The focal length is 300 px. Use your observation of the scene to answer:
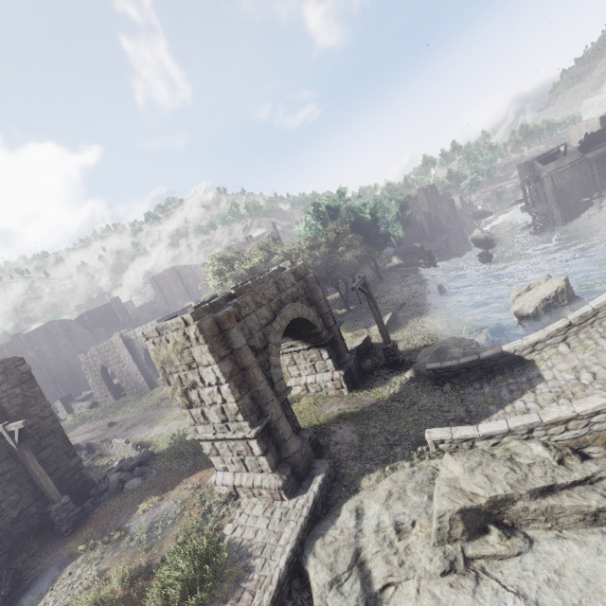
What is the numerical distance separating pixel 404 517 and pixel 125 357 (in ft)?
91.0

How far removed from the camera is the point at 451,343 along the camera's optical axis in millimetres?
14328

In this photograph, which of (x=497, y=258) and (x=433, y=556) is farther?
(x=497, y=258)

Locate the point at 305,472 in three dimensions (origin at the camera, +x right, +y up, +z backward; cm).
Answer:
(7, -523, -937)

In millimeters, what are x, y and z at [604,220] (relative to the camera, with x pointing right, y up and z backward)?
(33810, 9288, -33969)

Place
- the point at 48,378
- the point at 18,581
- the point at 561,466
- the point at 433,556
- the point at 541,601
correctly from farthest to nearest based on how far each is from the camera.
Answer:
the point at 48,378, the point at 18,581, the point at 561,466, the point at 433,556, the point at 541,601

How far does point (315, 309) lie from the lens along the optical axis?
13508 mm

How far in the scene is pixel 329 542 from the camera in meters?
7.37

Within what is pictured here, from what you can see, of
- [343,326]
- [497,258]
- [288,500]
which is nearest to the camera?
[288,500]

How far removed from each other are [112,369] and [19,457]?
18563 mm

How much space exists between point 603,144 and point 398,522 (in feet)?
231

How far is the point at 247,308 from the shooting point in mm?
9820

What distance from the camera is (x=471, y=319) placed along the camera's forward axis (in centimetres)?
2031

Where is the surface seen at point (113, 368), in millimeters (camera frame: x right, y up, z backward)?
(-18405, -6380, -29375)

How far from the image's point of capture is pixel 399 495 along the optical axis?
7844 mm

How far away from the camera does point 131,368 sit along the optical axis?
91.9ft

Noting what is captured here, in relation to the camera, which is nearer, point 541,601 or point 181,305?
point 541,601

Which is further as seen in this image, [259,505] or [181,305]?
[181,305]

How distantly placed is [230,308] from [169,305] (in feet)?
154

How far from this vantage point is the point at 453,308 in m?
23.1

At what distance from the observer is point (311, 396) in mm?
14297

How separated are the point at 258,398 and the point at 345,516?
3824 mm

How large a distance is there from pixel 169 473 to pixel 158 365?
6041mm
